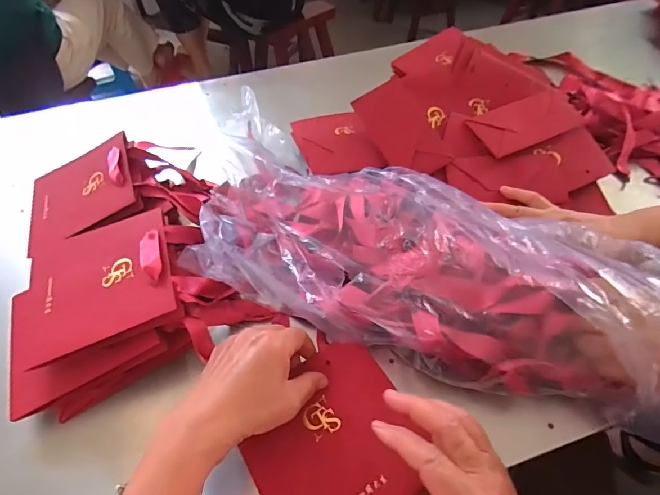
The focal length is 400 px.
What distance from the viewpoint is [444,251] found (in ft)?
1.186

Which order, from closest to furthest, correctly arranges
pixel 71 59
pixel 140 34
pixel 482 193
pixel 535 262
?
pixel 535 262, pixel 482 193, pixel 71 59, pixel 140 34

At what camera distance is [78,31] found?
124.5cm

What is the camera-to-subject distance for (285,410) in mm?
311

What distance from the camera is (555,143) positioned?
0.518 meters

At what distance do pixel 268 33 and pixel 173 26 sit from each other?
41.5 cm

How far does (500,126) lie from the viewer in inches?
20.46

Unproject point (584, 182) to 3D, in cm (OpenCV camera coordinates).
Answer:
(31.9, -8.1, 50.7)

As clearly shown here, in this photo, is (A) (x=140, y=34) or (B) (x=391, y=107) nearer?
(B) (x=391, y=107)

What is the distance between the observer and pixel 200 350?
37.8 centimetres

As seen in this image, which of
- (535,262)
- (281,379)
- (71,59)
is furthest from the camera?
(71,59)

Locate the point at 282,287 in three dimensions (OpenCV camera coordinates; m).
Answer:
(-0.049, 0.041, 0.413)

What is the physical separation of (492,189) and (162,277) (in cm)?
38.1

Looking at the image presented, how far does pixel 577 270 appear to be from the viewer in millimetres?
343

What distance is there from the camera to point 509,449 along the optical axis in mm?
353

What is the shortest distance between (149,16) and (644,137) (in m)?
2.290

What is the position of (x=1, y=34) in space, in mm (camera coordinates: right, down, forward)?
(-958, -623, 1180)

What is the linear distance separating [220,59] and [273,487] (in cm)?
229.4

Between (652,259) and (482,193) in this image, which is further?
(482,193)

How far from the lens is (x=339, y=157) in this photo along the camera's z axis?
52.0 centimetres

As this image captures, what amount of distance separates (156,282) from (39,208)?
251mm

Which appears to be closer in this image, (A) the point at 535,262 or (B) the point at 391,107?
(A) the point at 535,262

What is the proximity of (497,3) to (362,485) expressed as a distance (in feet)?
8.437
